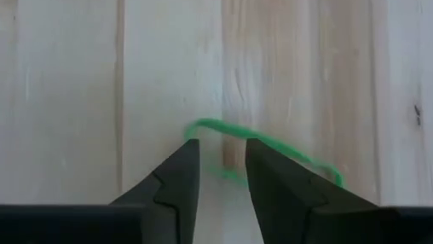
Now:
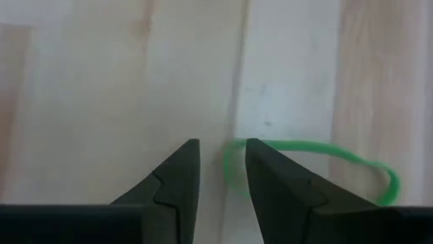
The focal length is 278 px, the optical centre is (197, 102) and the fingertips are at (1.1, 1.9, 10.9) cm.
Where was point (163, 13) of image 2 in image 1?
out of view
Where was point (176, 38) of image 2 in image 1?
[50, 5]
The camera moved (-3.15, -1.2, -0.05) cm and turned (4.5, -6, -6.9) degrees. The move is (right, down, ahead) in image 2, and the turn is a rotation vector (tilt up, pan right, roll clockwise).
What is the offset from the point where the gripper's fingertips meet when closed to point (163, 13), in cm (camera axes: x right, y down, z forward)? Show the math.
Same point in image 1: out of view, so can't triangulate
Depth by eye ≈ 12.7 cm
Right of the camera = (x - centre x) × depth / focal length = (163 - 197) × 12.7 / 278 = -1.6 cm
Down from the camera = (y - centre y) × depth / focal length = (13 - 102) × 12.7 / 278 = -4.1 cm
Offset = (right, down, depth) - fingertips = (-1.6, -4.1, 12.7) - (1.1, 1.9, 10.9) = (-2.7, -6.0, 1.8) cm
Would the fingertips close on that exact spot? no
